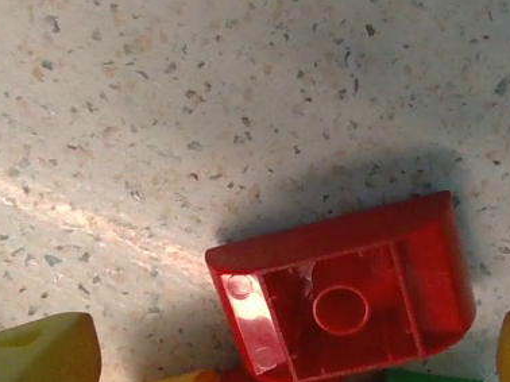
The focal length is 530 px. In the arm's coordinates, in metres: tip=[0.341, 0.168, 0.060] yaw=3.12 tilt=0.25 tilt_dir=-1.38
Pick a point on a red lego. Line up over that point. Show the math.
Red lego: pixel (358, 292)
Going straight down, the gripper lands at: (303, 261)
Gap right in the picture ≈ 0.013 m
Gap up in the picture ≈ -0.007 m
Picture right, in the arm's axes = (cos(yaw), sin(yaw)) = (cos(3.12), sin(3.12)) = (-1.000, 0.022)
Picture up, in the arm's axes = (-sin(yaw), cos(yaw)) = (-0.022, -1.000)
Move = gap right · picture right + gap up · picture up = 0.013 · (-1.000, 0.022) + (-0.007) · (-0.022, -1.000) = (-0.013, 0.007) m
Target = tip + move = (0.341, 0.168) + (-0.013, 0.007) = (0.328, 0.175) m
Length of the move = √((-0.013)² + 0.007²) = 0.015 m
Lined up already (within 0.02 m)? 0.015 < 0.02, so yes
